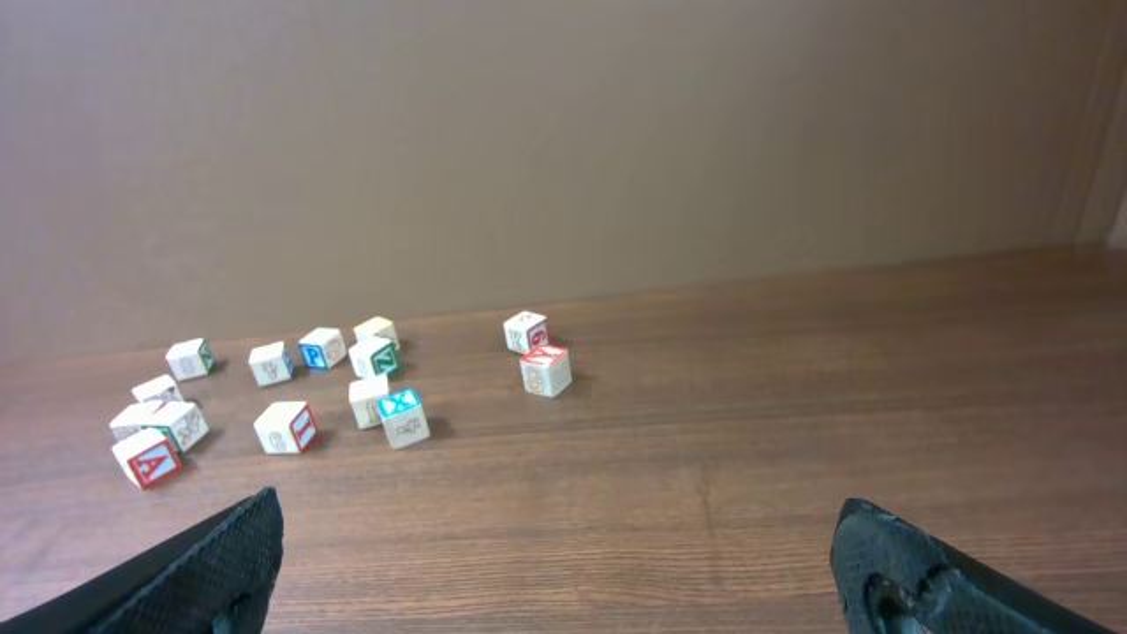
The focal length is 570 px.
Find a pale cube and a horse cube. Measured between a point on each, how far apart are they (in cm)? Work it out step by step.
Pale cube: at (370, 388), depth ≈ 46.1 cm
Horse cube: at (400, 405), depth ≈ 42.6 cm
Difference across the image ≈ 3.5 cm
Depth difference = 46.1 − 42.6 = 3.5 cm
Distance = √(difference across the image² + depth difference²) = √(3.5² + 3.5²) = 4.9 cm
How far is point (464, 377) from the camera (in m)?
0.515
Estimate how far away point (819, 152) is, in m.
0.561
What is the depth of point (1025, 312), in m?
0.483
